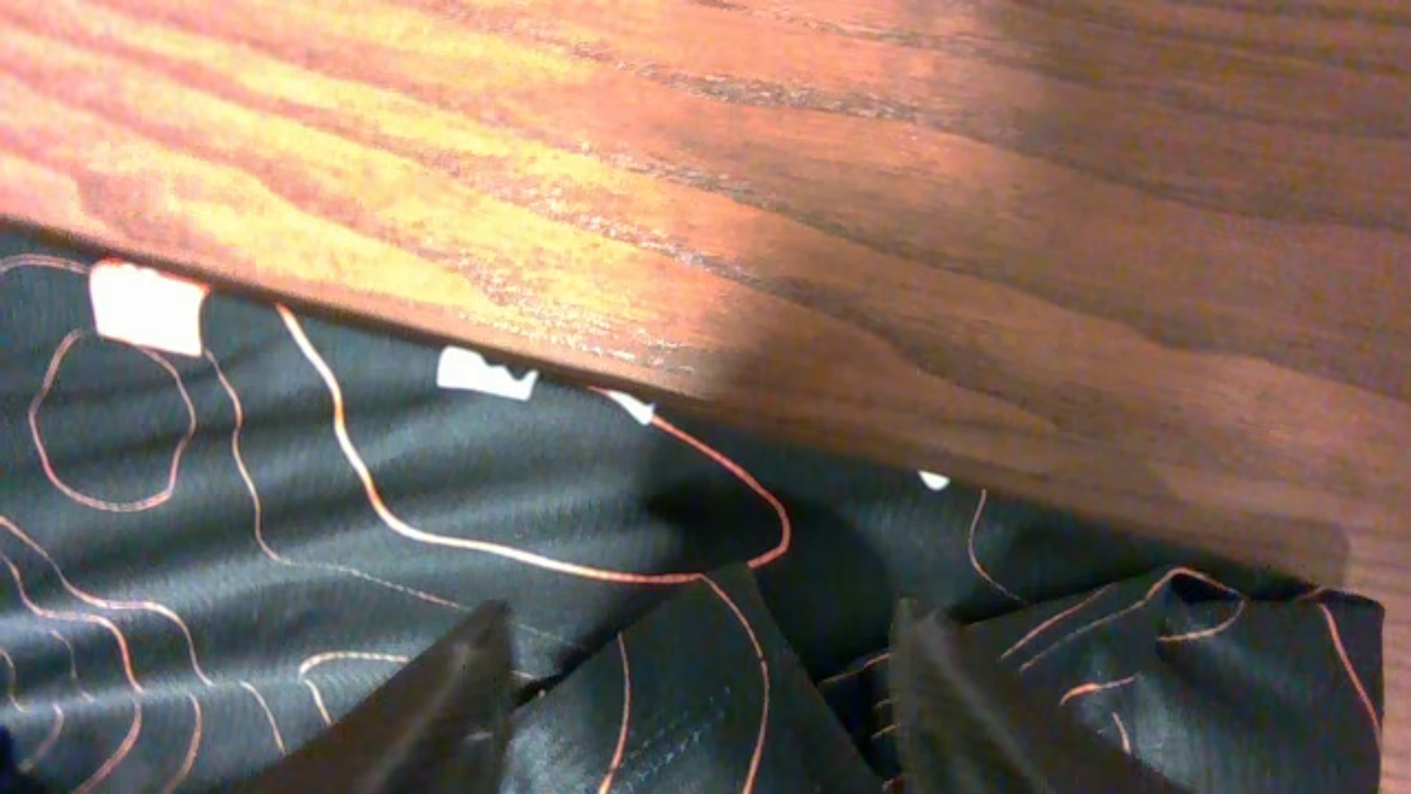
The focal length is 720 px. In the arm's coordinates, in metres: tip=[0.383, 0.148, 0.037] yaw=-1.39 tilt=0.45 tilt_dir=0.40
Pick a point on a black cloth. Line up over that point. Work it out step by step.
Black cloth: at (276, 503)
Where the gripper would land: (712, 611)
Gap right in the image ≈ -0.087 m
Gap up in the image ≈ 0.013 m
Image right, in the arm's axes = (cos(yaw), sin(yaw)) = (cos(-1.39), sin(-1.39)) = (0.180, -0.984)
Image up, in the arm's axes = (-sin(yaw), cos(yaw)) = (0.984, 0.180)
Move = gap right × image right + gap up × image up = -0.087 × (0.180, -0.984) + 0.013 × (0.984, 0.180) = (-0.003, 0.088) m
New position = tip + move = (0.383, 0.148) + (-0.003, 0.088) = (0.380, 0.236) m
Distance to move = √((-0.003)² + 0.088²) = 0.088 m
Already lined up (within 0.02 m)? 0.088 ≥ 0.02, so no
